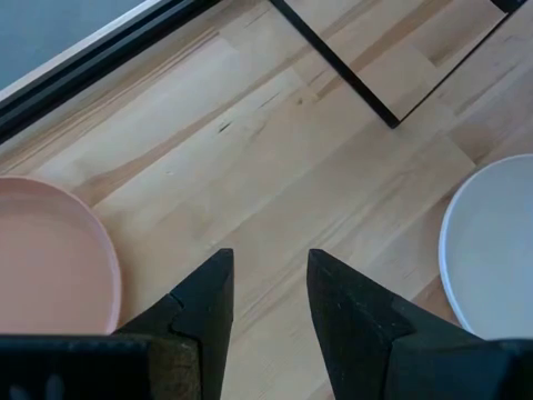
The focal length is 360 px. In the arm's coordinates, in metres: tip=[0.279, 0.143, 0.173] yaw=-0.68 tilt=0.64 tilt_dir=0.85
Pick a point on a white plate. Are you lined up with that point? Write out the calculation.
White plate: at (518, 233)
Spot straight below the gripper: (249, 293)
Gap right in the image: about 0.231 m
Gap up in the image: about 0.049 m
Image right, in the arm's axes = (cos(yaw), sin(yaw)) = (cos(-0.68), sin(-0.68)) = (0.778, -0.629)
Image up, in the arm's axes = (-sin(yaw), cos(yaw)) = (0.629, 0.778)
Move = gap right * image right + gap up * image up = 0.231 * (0.778, -0.629) + 0.049 * (0.629, 0.778) = (0.211, -0.107) m
New position = tip + move = (0.279, 0.143) + (0.211, -0.107) = (0.490, 0.036) m
Length of the move = sqrt(0.211^2 + (-0.107)^2) = 0.237 m
Lined up (within 0.02 m)? 0.237 >= 0.02, so no
